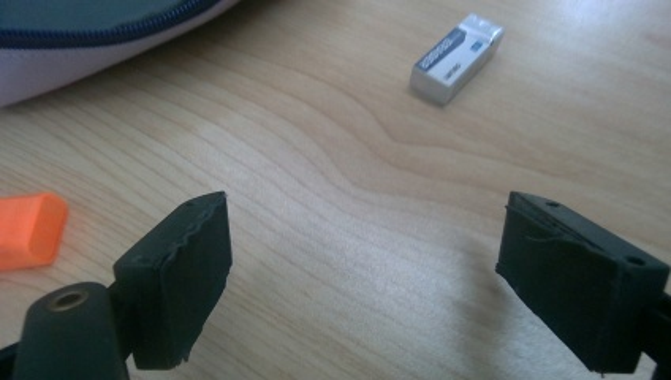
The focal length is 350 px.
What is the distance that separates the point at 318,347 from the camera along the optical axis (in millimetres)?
98

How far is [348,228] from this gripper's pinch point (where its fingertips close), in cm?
0.8

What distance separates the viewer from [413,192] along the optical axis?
0.394ft

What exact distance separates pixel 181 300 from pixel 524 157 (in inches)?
4.70

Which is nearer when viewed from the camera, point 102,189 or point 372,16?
point 102,189

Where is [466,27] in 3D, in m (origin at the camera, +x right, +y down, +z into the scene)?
(0.054, -0.067, 0.142)

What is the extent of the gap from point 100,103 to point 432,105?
14.0cm

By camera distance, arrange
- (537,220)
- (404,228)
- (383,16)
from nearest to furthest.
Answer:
(537,220) < (404,228) < (383,16)

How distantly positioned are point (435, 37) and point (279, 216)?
0.357 feet

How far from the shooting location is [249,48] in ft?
0.521

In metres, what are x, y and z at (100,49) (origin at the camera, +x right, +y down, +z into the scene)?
(-0.085, -0.050, 0.123)

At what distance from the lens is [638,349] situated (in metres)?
0.061

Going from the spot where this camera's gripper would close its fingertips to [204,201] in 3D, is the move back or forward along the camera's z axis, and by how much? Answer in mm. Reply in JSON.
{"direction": "back", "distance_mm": 28}

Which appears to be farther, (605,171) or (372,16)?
(372,16)

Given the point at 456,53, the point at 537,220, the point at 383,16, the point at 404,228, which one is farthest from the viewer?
the point at 383,16

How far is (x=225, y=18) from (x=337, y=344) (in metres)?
0.158

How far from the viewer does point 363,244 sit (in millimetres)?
112

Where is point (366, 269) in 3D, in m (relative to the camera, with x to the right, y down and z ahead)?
(0.010, 0.025, 0.108)

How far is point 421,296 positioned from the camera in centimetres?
10.3

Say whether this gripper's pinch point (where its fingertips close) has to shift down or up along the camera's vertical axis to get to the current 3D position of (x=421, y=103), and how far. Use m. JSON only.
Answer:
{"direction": "up", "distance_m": 0.041}

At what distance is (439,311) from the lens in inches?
3.99

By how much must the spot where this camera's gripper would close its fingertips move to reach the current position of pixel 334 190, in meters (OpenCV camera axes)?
(-0.009, -0.006, 0.009)

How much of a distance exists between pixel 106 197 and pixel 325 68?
0.100 m

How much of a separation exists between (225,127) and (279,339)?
0.083m

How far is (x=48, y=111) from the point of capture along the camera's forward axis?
14.6 centimetres

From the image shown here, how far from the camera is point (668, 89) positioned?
0.447 ft
